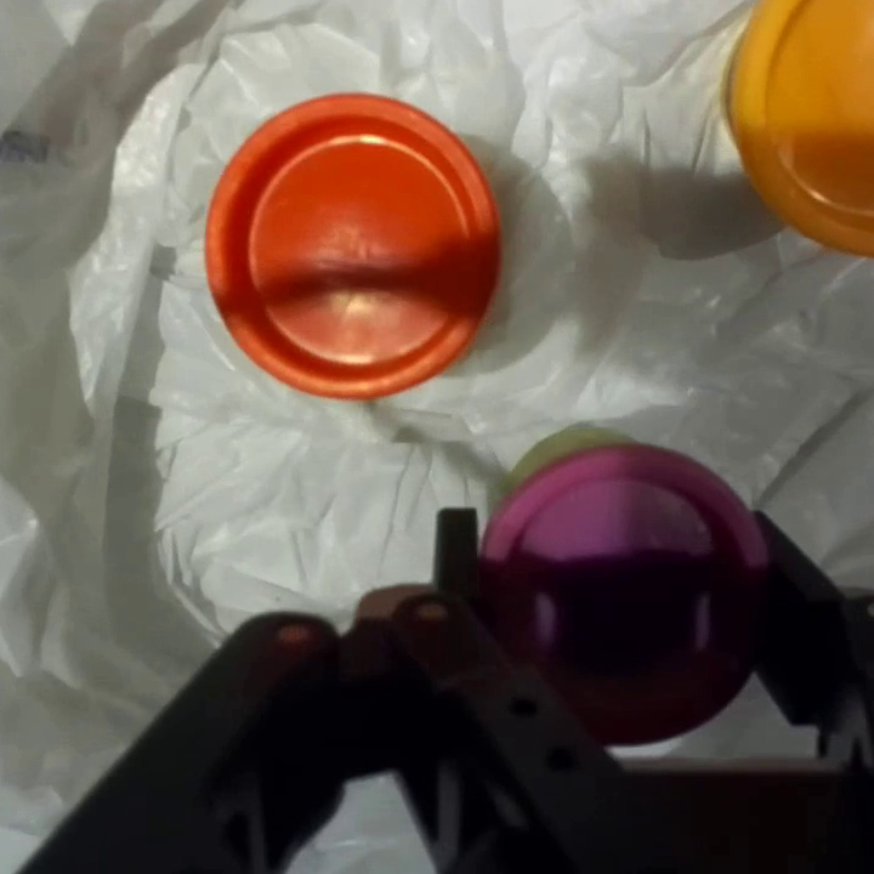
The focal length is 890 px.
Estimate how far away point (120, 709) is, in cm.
18.7
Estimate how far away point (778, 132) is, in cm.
13.9
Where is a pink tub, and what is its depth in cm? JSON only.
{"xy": [626, 595], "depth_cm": 14.8}
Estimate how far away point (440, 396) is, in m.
0.21
